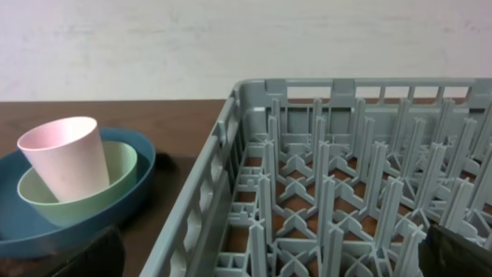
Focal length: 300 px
Input: What forward advance puts the fingertips level with the pale green bowl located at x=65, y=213? I need it in m. Answer in a sentence.
Output: Along where the gripper points, the separation between its tips and the pale green bowl is 0.162 m.
Input: What forward advance puts the fingertips level with the pink cup? I need it in m. Answer in a sentence.
Output: Along where the gripper points, the separation between its tips and the pink cup is 0.191 m.
Input: What forward advance puts the fingertips level with the dark blue plate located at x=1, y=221? I need it in m. Answer in a sentence.
Output: Along where the gripper points, the separation between its tips and the dark blue plate is 0.188 m.
Input: I need to line up with the pink cup. How far sideways? I need it in m. Answer in a sentence.
Output: To line the gripper up with the pink cup, it needs to move 0.202 m left.
Input: In the left-right direction, how far is the pale green bowl from the fingers? I need it in m. Answer in a sentence.
Output: I need to move sideways to line up with the pale green bowl, and the move is 0.196 m left.
